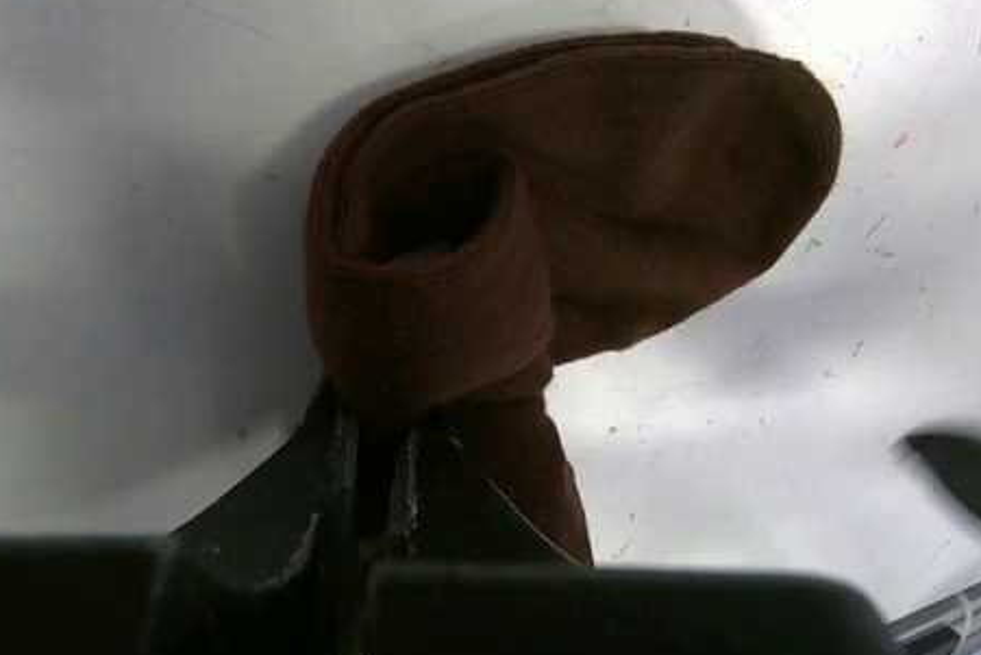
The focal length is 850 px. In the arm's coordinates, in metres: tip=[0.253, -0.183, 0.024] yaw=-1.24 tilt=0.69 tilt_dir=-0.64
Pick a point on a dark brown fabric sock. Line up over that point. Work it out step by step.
Dark brown fabric sock: pixel (523, 249)
Where the gripper would land: (340, 344)
Error right in the picture: about 0.018 m
Error up in the picture: about 0.028 m
Picture right, in the arm's axes = (cos(yaw), sin(yaw)) = (cos(-1.24), sin(-1.24)) = (0.325, -0.946)
Picture up, in the arm's axes = (-sin(yaw), cos(yaw)) = (0.946, 0.325)
Move = error right * picture right + error up * picture up = 0.018 * (0.325, -0.946) + 0.028 * (0.946, 0.325) = (0.032, -0.008) m
Goal = tip + move = (0.253, -0.183) + (0.032, -0.008) = (0.285, -0.191) m
Distance to move = sqrt(0.032^2 + (-0.008)^2) = 0.033 m
Lined up to begin with (within 0.02 m)? 0.033 >= 0.02, so no
